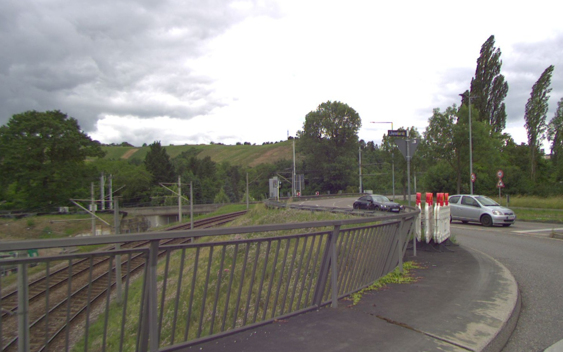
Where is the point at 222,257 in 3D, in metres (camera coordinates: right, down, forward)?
(-2.86, 3.87, 18.90)

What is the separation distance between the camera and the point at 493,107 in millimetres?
73634

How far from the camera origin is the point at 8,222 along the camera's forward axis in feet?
199

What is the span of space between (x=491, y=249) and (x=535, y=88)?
170ft

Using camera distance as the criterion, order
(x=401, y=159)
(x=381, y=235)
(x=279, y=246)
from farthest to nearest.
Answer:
(x=401, y=159), (x=279, y=246), (x=381, y=235)

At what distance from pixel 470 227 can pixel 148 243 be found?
3144cm

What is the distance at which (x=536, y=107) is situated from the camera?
2071 inches

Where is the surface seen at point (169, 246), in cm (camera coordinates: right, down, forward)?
(-1071, 651, 3739)

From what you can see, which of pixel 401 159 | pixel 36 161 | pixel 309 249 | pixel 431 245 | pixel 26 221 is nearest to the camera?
pixel 431 245

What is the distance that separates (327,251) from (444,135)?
29.2 m

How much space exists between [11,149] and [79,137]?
11.2 m

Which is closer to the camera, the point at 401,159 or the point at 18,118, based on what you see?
the point at 401,159

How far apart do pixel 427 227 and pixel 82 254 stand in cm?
3285

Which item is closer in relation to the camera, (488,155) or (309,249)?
(309,249)

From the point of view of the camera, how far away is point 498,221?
17.7 m

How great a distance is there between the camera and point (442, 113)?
37219 millimetres

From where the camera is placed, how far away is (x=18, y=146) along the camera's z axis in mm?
71046

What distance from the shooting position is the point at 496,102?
236 feet

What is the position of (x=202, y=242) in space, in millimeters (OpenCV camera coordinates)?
(-6503, 5252, 31997)

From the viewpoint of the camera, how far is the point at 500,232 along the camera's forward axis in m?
14.0

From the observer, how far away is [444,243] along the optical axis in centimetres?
884

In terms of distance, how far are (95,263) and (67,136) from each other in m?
50.2

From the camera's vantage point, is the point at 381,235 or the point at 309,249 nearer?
the point at 381,235
